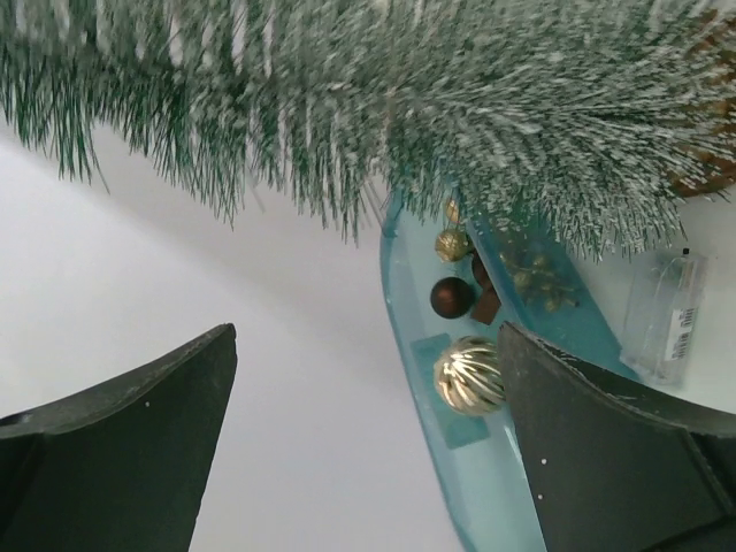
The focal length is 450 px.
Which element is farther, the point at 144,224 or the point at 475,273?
the point at 144,224

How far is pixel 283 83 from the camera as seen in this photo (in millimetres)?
175

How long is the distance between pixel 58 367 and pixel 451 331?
0.515 m

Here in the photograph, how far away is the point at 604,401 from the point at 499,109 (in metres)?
0.128

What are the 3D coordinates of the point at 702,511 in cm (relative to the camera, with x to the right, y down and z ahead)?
(4.5, 3.1, 6.0)

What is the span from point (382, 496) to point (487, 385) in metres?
0.310

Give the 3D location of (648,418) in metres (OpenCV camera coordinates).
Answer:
(0.045, 0.022, 0.072)

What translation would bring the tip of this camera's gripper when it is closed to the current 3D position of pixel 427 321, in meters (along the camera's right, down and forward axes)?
(0.067, 0.032, 0.381)

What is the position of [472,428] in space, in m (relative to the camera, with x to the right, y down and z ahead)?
(0.104, 0.154, 0.465)

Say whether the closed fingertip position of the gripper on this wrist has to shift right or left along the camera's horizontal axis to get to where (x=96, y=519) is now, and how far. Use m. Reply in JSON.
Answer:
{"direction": "left", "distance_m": 0.044}

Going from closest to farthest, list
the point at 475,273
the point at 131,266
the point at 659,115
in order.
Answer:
the point at 659,115, the point at 475,273, the point at 131,266

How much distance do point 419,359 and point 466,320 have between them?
7.0 cm

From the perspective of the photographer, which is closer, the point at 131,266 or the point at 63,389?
the point at 63,389

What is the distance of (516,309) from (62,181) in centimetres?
69.5

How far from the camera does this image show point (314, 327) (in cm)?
67.3

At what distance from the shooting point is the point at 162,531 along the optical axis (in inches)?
3.76

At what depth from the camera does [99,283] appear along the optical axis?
0.632m

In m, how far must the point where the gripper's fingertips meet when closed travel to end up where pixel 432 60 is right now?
0.104

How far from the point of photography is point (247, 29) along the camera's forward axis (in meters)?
0.166

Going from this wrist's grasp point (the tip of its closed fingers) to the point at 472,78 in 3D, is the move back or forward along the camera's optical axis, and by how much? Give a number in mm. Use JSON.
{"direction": "forward", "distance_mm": 20}

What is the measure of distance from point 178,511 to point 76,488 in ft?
0.135

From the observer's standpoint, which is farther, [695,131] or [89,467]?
[695,131]

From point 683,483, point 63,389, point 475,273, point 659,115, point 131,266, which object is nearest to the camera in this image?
point 683,483

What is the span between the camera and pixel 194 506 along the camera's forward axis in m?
0.113

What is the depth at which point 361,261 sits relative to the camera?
71.9cm

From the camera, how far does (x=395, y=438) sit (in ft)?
2.121

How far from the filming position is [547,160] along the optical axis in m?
0.188
